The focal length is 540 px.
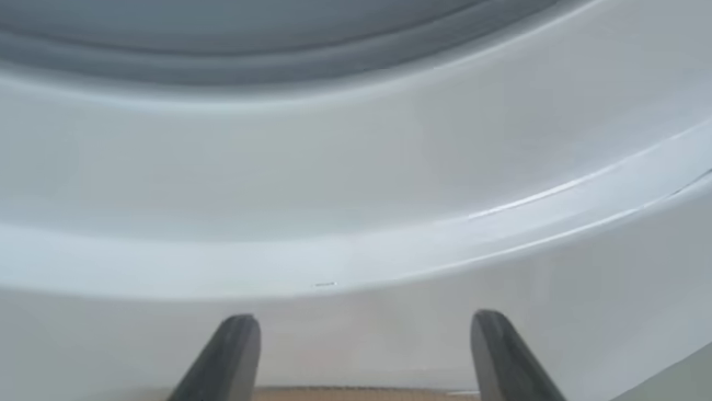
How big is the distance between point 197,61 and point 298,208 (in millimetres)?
64

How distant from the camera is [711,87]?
0.167 m

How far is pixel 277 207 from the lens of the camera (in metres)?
0.203

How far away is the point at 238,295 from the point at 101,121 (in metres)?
0.077

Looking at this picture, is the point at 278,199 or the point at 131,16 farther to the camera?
the point at 278,199

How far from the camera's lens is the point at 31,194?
0.621ft

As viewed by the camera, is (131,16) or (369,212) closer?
(131,16)

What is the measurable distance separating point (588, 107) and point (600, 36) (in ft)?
0.079

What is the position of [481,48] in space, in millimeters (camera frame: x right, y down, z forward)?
(38, -45, 166)

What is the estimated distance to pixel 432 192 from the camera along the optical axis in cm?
20.1

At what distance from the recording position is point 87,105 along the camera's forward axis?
0.168 metres

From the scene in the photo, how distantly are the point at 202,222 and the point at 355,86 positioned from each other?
0.079m

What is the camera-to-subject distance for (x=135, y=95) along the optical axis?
16.8 cm

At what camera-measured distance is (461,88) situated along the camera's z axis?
0.576 feet

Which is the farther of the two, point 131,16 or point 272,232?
point 272,232

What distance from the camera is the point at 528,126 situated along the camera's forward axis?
18.4 cm

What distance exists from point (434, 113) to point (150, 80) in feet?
0.292

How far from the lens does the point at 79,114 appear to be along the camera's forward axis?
0.558 feet

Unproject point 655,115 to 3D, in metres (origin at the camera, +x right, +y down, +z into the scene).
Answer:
(0.098, -0.027, 0.176)

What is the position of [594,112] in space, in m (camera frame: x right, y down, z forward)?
(0.079, -0.029, 0.180)

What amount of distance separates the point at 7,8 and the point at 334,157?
0.101 meters
